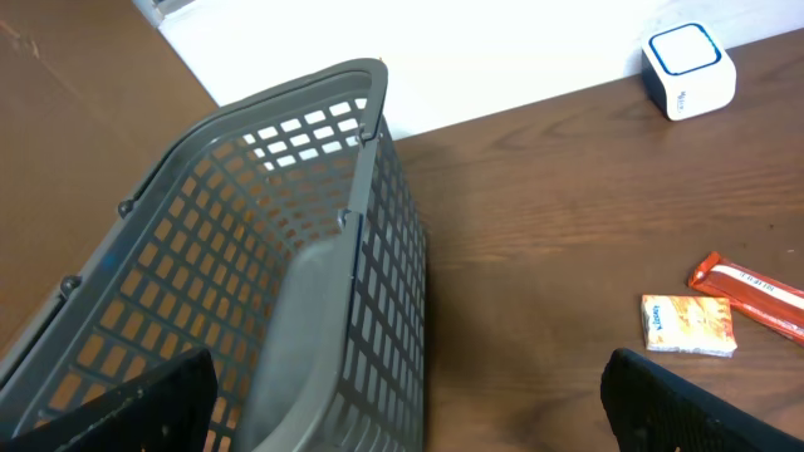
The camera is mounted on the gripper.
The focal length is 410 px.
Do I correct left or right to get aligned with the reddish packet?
right
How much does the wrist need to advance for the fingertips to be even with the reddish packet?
24.4 cm
